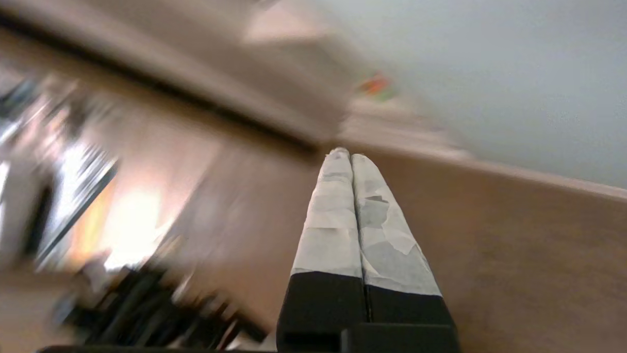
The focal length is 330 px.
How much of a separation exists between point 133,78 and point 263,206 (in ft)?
2.63

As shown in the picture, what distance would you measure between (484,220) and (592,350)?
34.1 centimetres

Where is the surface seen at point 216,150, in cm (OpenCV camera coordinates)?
(-52.7, -13.8, 181.3)

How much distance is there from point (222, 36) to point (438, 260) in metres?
0.80

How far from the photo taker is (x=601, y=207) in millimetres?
717

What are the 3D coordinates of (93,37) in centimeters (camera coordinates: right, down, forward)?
(-42.5, -26.9, 64.5)

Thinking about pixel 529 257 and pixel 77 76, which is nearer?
pixel 77 76

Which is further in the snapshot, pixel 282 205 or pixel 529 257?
pixel 282 205

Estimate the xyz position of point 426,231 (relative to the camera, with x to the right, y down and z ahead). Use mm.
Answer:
(331, 162, 961)

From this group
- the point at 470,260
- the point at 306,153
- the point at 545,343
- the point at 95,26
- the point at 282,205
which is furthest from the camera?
the point at 282,205

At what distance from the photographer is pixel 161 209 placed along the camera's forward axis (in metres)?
2.06

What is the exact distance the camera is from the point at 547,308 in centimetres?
74.4

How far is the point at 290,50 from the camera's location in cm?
84.3

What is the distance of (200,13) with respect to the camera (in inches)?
27.03

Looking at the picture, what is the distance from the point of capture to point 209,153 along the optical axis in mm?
1853

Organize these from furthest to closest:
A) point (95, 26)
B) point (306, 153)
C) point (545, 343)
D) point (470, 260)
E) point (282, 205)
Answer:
1. point (282, 205)
2. point (306, 153)
3. point (470, 260)
4. point (545, 343)
5. point (95, 26)

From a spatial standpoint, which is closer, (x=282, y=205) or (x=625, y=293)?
(x=625, y=293)

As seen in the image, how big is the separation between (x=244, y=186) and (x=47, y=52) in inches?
38.97

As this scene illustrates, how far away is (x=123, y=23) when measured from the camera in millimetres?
619

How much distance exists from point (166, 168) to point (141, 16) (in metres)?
1.70

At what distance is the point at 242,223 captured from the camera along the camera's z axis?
1.52 meters

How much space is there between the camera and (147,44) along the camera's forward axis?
680mm

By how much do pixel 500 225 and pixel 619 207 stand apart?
0.24m
